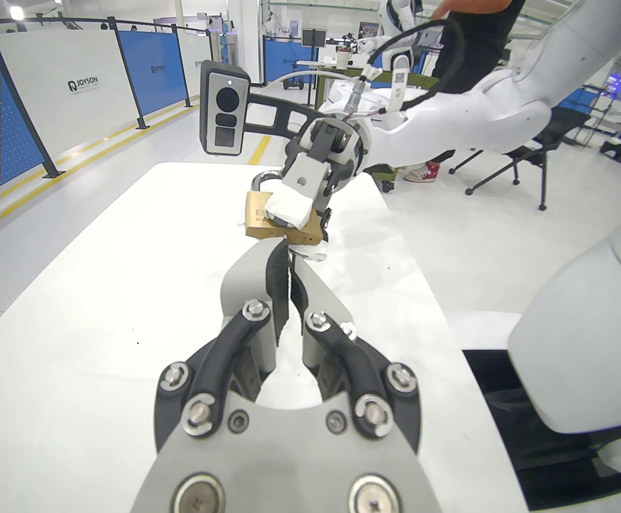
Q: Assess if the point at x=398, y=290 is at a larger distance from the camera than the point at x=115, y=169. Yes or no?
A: no
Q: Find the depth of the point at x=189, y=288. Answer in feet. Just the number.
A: 1.1
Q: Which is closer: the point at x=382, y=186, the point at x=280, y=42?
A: point at x=382, y=186
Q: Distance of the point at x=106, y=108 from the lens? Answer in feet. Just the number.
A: 7.6
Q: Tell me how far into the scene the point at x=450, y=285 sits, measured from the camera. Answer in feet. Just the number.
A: 4.0
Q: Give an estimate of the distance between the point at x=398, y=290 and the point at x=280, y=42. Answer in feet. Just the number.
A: 19.2
